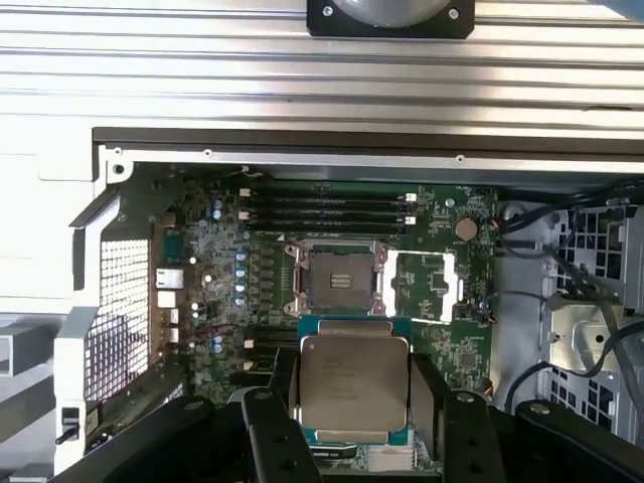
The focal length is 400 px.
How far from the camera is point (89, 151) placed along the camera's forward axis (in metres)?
0.218

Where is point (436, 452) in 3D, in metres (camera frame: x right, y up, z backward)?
(0.032, -0.058, -0.112)

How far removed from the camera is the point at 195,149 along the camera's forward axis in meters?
0.218

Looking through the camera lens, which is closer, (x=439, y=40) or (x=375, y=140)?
(x=375, y=140)

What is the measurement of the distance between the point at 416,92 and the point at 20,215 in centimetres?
40.8

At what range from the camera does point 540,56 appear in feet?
1.241

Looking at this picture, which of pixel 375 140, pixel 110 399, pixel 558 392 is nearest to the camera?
pixel 375 140

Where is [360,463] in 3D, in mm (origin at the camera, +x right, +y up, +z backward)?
(36, -207, -377)

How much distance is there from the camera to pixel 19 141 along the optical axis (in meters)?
0.389

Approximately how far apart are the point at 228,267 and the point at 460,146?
0.771 feet

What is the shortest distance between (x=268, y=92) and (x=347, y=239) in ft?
0.535

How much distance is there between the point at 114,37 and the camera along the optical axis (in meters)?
0.385

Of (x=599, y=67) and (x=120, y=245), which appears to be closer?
(x=120, y=245)

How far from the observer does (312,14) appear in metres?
0.378

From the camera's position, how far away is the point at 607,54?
14.88 inches

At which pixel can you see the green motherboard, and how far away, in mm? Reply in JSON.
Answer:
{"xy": [221, 302], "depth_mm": 371}

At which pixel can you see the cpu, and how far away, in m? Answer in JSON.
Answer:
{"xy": [354, 381], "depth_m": 0.158}

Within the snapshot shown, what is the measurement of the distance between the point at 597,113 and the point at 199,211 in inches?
15.41

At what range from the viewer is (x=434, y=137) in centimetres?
21.7
